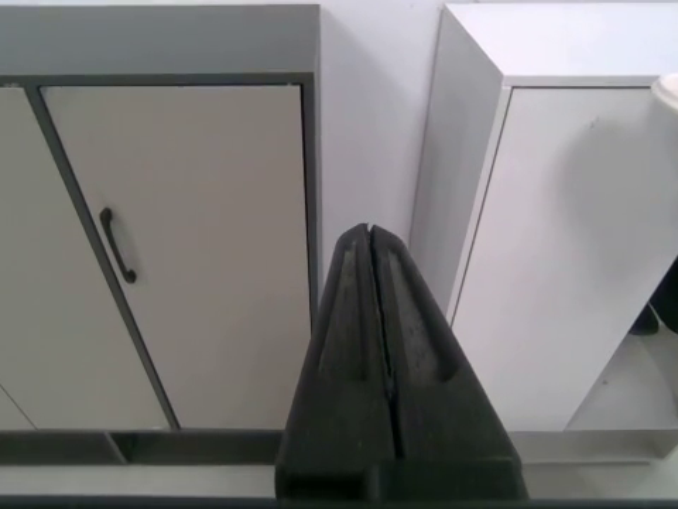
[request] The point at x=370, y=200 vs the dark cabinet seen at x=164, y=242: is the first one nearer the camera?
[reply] No.
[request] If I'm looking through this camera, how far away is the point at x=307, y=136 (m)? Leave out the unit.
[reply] 0.443
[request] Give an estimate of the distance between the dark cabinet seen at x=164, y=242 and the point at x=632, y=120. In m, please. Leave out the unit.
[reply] 0.494
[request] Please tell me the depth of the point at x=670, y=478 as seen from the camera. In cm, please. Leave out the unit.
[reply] 88.2
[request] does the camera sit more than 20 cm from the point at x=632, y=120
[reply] Yes.
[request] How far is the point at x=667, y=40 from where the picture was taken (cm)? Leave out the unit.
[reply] 48.8
